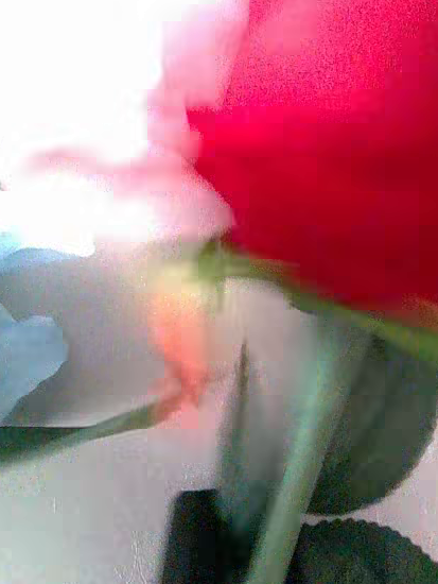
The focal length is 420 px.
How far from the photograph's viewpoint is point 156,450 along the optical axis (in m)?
0.108

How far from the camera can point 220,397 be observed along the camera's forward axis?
0.108 metres

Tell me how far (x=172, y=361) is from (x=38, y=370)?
3.6 centimetres

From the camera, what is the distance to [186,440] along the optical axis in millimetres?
109

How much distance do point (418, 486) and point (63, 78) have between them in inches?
5.96

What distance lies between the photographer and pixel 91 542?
0.106 metres

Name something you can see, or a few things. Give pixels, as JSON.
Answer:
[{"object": "red flower", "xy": [370, 134]}]

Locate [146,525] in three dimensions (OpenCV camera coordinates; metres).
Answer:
(-0.018, 0.060, 0.106)

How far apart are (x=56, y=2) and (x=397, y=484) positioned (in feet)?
0.559

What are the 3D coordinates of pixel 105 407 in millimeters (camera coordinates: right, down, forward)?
(-30, 30, 110)

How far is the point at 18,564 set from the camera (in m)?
0.106

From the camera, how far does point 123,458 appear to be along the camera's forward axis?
0.356 feet

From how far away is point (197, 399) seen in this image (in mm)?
109

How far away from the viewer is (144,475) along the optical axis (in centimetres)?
10.8

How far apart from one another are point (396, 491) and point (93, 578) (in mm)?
79
